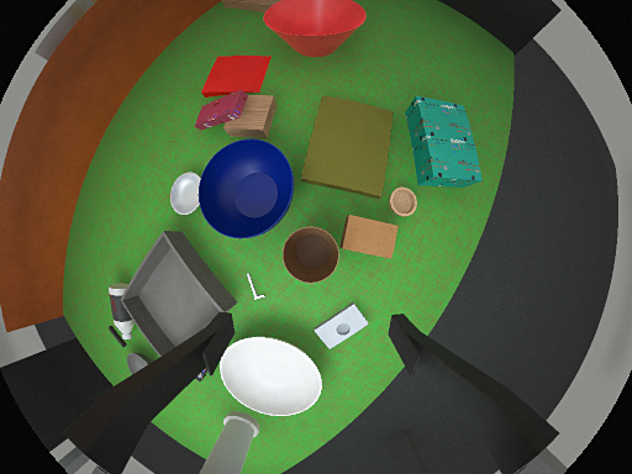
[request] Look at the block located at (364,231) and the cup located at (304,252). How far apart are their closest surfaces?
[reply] 1.0cm.
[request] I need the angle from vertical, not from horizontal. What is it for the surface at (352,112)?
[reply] 90 deg.
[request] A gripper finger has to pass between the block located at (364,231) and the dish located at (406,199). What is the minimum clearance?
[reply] 2.4cm.
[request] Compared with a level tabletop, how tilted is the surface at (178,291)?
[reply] 0 deg.
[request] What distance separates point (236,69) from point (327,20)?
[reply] 25.3cm.
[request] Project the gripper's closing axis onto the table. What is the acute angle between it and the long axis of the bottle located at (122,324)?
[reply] 89 deg.
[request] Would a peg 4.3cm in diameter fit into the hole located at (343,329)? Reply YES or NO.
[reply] NO.
